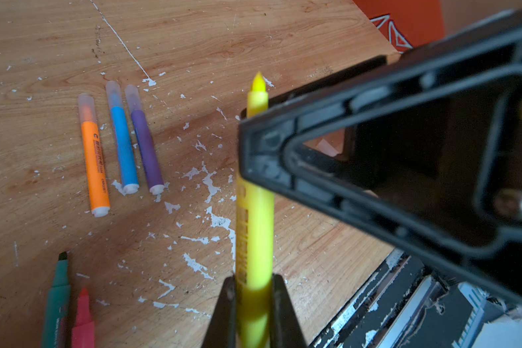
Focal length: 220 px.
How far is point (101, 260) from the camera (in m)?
0.209
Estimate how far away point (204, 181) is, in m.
0.266
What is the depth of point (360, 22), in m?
0.525
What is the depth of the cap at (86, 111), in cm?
25.9
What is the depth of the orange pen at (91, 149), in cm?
24.0
